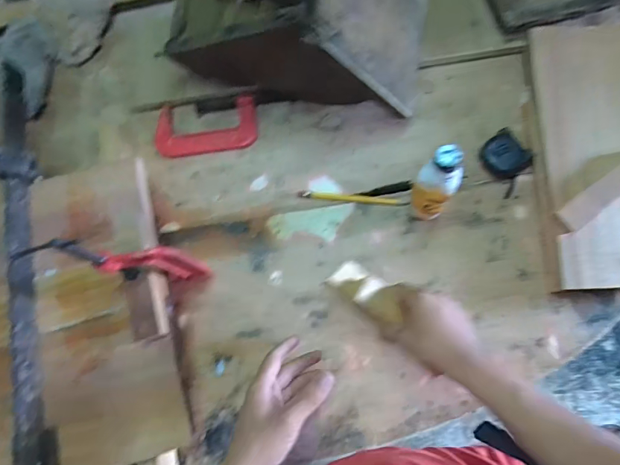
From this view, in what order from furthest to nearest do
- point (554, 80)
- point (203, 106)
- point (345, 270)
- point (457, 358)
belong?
point (203, 106)
point (554, 80)
point (345, 270)
point (457, 358)

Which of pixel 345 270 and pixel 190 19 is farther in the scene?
pixel 190 19

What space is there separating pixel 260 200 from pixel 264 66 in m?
0.217

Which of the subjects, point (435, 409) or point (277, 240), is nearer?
point (435, 409)

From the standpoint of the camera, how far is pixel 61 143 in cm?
75.2

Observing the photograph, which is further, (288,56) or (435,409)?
(288,56)

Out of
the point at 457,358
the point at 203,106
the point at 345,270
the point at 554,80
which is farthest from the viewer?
the point at 203,106

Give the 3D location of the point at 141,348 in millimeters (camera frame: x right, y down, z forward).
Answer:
(-224, 156, 589)

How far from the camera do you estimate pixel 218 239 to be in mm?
690

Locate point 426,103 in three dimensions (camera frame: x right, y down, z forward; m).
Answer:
(0.197, -0.218, 0.692)

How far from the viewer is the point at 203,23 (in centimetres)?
67.3

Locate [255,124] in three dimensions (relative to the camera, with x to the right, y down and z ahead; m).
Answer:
(-0.091, -0.184, 0.724)

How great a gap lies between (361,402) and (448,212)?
0.319 meters

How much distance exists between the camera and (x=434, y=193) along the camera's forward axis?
543 millimetres

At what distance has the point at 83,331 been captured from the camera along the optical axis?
23.48 inches

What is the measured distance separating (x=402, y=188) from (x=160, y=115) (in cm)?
42.0

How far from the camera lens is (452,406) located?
0.589 metres

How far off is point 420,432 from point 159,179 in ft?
1.861

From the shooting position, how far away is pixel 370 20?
0.548 meters

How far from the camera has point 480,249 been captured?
63.7 cm

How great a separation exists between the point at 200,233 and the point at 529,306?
0.527 m

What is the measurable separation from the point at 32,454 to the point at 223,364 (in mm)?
241

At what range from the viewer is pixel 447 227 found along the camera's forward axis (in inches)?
25.66
